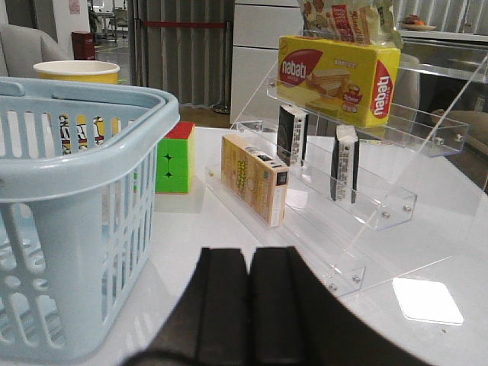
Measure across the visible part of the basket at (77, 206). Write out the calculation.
Physical span ~ 25.7 cm
Opposite edges: (89, 83), (89, 351)
Span in the image = 351 - 83 = 268 px
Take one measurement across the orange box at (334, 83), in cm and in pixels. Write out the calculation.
Physical span ~ 9.1 cm
Opposite edges: (331, 116), (340, 41)
Span in the image = sqrt((340 - 331)**2 + (116 - 41)**2) = 76 px
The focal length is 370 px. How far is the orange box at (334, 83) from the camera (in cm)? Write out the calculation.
Distance = focal length * physical span / span in the image = 370 * 9.1 / 76 = 44.3 cm
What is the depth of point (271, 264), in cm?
10.2
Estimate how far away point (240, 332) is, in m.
0.077
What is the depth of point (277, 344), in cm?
7.5
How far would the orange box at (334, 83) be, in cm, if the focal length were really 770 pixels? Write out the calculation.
Distance = focal length * physical span / span in the image = 770 * 9.1 / 76 = 92.2 cm
